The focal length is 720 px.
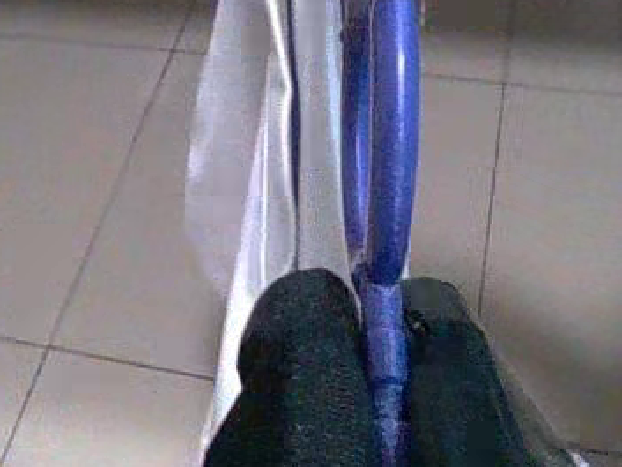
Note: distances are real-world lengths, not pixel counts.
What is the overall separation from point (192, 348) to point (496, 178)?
482 millimetres

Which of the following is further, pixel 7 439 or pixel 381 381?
pixel 7 439

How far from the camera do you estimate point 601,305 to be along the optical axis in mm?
900

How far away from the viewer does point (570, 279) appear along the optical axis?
0.925m

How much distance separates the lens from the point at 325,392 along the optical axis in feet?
0.219

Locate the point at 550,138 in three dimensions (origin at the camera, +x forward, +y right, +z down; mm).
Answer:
(1048, 348, -138)

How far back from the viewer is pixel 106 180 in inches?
40.62

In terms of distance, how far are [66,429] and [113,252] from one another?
0.241 m

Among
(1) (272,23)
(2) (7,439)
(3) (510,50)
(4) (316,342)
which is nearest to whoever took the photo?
(4) (316,342)

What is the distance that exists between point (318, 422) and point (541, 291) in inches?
35.69

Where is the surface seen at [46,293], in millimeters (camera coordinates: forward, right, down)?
(948, -352, 80)

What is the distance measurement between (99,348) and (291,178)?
0.826 m

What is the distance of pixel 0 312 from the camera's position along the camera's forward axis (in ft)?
3.075

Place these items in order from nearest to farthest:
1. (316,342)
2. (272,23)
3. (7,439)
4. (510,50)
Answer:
(316,342) → (272,23) → (7,439) → (510,50)

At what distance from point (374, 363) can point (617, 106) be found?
3.626 feet

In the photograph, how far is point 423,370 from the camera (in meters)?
0.072

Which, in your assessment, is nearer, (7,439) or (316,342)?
(316,342)

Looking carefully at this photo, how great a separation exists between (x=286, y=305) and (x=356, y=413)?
0.67 inches

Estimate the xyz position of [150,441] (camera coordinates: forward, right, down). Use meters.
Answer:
(0.843, -0.190, 0.247)

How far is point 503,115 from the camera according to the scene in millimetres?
1073

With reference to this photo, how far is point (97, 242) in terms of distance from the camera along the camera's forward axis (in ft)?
3.220

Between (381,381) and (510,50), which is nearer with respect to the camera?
(381,381)

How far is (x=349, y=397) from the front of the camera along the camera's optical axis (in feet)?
0.219
